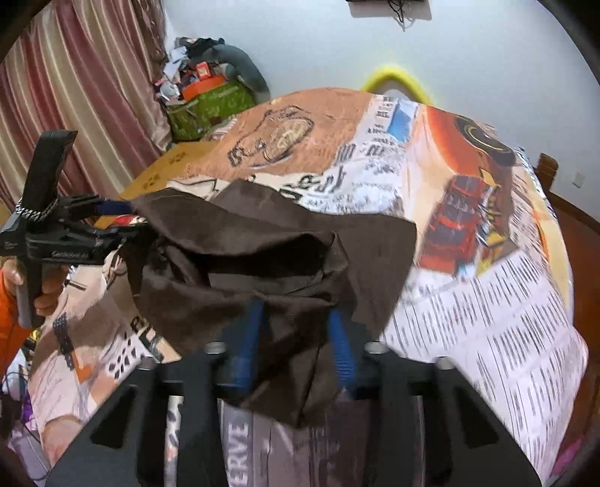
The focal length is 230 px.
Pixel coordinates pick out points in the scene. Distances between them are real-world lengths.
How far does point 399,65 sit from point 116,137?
1835 millimetres

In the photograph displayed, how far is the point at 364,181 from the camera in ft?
0.83

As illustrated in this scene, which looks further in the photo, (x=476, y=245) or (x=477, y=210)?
(x=477, y=210)

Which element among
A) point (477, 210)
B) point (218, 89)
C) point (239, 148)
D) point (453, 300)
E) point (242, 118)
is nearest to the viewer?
point (453, 300)

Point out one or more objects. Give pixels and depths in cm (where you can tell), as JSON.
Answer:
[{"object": "green bag", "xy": [210, 108], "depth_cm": 120.2}, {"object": "yellow hoop", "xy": [397, 79]}, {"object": "garment", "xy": [262, 243]}]

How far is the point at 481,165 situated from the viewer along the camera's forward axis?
10.96 inches

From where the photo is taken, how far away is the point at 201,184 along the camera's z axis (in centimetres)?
48.8

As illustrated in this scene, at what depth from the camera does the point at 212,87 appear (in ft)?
3.77

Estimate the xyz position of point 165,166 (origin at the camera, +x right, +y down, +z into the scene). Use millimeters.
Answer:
(-464, -304, 711)

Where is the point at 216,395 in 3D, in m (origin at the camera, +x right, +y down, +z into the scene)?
(-0.024, 0.046, 0.059)

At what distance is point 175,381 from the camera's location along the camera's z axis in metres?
0.06

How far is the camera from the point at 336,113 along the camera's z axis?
0.47 m

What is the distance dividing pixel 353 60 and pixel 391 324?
1356 millimetres

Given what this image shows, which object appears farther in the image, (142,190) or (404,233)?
(142,190)

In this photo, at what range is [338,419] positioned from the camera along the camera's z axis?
11.5 centimetres

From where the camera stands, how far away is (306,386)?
0.411 feet

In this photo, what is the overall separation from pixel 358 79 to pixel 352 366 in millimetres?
1406

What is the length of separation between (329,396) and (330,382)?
10 mm
